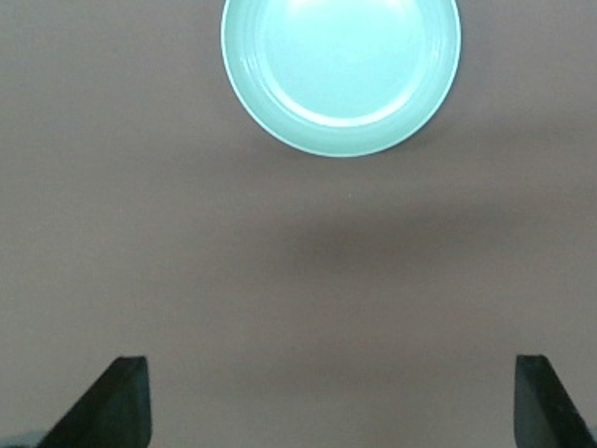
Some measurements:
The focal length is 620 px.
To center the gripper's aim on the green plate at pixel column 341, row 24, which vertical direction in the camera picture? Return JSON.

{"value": "up"}

